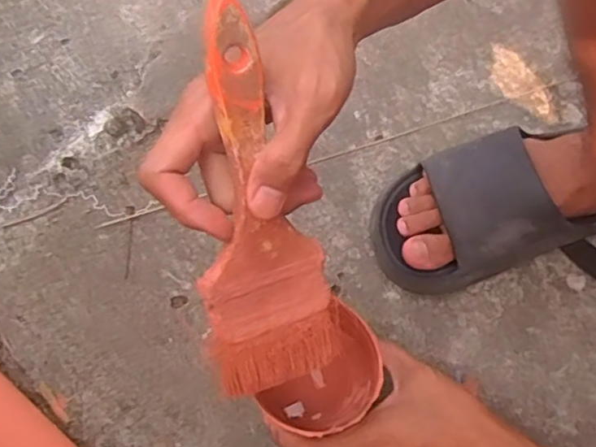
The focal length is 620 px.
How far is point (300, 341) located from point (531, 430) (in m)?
0.283

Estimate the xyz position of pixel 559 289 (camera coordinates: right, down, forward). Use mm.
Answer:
(229, 58, 542)

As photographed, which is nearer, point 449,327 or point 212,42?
point 212,42

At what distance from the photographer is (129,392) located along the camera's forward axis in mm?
518

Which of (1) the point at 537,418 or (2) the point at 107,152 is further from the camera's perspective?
(2) the point at 107,152

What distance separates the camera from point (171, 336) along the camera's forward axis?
53.4 centimetres

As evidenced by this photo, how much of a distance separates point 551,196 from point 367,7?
0.248 m

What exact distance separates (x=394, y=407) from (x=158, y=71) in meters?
0.382

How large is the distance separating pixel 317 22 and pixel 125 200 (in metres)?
0.340

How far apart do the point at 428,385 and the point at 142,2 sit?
479mm

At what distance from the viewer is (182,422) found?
1.676 feet

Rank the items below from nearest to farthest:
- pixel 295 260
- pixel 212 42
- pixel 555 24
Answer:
pixel 212 42, pixel 295 260, pixel 555 24

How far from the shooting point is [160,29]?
63.3cm

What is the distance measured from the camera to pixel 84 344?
0.528m

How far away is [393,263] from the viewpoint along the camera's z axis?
525mm

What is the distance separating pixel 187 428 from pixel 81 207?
0.221 m

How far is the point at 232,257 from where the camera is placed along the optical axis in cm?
29.1

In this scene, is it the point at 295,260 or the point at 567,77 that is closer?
the point at 295,260

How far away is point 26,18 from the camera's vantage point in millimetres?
633

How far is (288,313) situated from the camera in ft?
1.035

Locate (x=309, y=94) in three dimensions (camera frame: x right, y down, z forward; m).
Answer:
(0.005, -0.056, 0.269)

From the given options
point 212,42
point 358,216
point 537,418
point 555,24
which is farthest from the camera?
point 555,24

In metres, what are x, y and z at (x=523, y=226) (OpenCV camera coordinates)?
(0.175, 0.002, 0.480)
